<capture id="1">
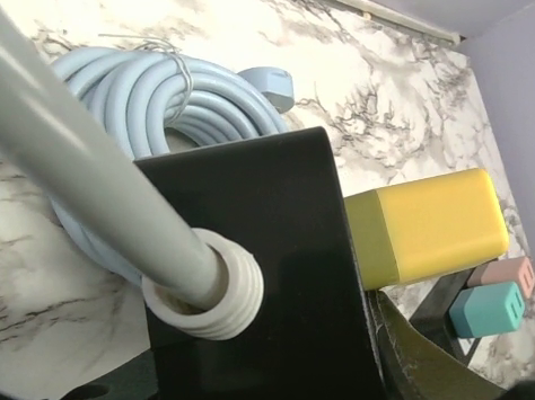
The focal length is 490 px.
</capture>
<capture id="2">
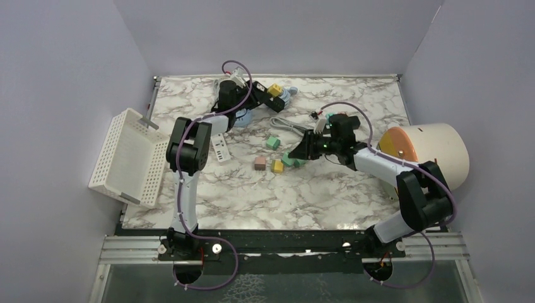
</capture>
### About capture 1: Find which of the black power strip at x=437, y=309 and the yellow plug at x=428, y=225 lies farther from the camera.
The black power strip

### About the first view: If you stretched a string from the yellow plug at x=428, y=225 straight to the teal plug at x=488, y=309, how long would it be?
0.246m

